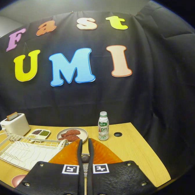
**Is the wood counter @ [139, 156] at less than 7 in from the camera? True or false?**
False

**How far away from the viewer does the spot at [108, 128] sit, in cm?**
50.4 cm

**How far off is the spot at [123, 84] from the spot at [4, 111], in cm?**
120.7 cm

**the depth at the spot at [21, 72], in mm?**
621 mm

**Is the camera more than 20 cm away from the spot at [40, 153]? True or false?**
True

